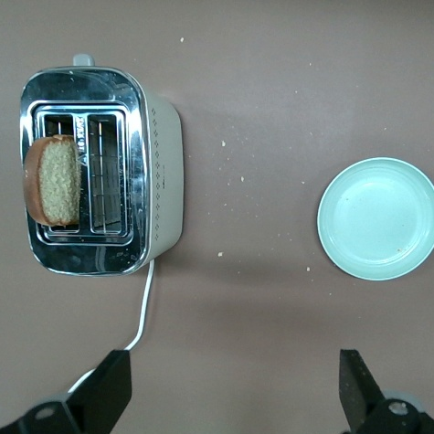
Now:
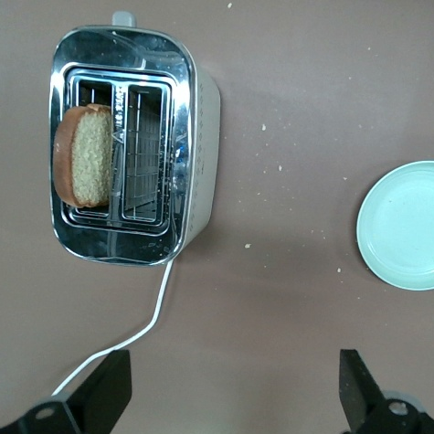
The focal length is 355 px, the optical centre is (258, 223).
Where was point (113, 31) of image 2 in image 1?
[70, 71]
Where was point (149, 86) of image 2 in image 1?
[105, 114]
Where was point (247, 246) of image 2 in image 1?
[219, 254]
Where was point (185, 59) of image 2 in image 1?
[133, 89]
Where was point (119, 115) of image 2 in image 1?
[81, 142]
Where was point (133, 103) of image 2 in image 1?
[95, 131]
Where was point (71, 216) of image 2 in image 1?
[46, 235]
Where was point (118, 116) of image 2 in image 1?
[80, 143]
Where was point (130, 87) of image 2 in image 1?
[89, 116]
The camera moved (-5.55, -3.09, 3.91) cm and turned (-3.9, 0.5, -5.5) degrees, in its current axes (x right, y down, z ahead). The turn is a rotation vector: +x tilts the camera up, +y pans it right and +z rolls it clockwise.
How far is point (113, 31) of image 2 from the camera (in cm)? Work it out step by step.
Same point in image 1: (70, 71)
Lens distortion: small
Without the rotation = (70, 71) rotated by (3.9, -0.5, 5.5) degrees = (77, 22)
Disparity in x = 77 - 113 = -36 px
Pixels from centre = 77 - 258 = -181 px
Depth = (focal length * move right - pixels from centre * move ahead) / disparity = (355 * (-5.55) - (-181) * 3.91) / (-36) = (-1970.25 - (-707.71)) / (-36) = -1262.54 / (-36) = 35.1 cm
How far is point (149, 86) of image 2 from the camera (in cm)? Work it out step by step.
Same point in image 1: (105, 114)
Lens distortion: small
Without the rotation = (105, 114) rotated by (3.9, -0.5, 5.5) degrees = (110, 72)
Disparity in x = 110 - 149 = -39 px
Pixels from centre = 110 - 258 = -148 px
Depth = (focal length * move right - pixels from centre * move ahead) / disparity = (355 * (-5.55) - (-148) * 3.91) / (-39) = (-1970.25 - (-578.68)) / (-39) = -1391.57 / (-39) = 35.7 cm
